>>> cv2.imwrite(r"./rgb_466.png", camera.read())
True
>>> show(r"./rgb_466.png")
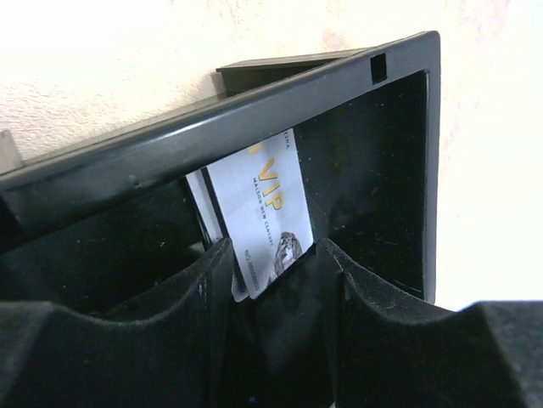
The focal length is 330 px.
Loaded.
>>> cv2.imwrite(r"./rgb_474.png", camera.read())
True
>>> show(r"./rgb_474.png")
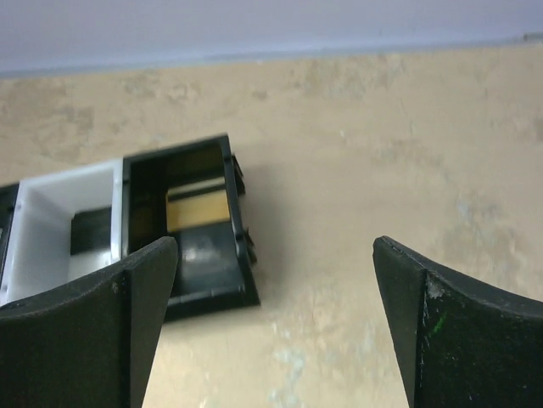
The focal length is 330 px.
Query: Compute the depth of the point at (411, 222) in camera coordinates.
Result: Close to 37.8 cm.
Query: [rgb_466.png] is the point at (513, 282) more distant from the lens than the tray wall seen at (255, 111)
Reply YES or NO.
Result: YES.
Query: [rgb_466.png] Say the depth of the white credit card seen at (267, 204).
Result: I'd say 16.0 cm.
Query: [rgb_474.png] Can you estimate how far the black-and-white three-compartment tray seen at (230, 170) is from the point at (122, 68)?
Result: My estimate is 34.2 cm.
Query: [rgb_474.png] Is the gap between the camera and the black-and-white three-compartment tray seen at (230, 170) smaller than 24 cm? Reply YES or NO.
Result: NO.
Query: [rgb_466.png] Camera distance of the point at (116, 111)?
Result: Its depth is about 12.0 cm.
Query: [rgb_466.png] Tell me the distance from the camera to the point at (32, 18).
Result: Looks like 9.9 cm.
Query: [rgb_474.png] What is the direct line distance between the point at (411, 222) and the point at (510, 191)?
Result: About 12.3 cm, straight-line.
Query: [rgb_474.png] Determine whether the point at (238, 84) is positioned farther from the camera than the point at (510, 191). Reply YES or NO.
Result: YES.
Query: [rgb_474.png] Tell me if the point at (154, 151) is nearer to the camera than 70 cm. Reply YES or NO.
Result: YES.
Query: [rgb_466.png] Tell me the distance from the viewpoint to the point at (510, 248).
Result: The camera is 38.9 cm from the point at (510, 248).
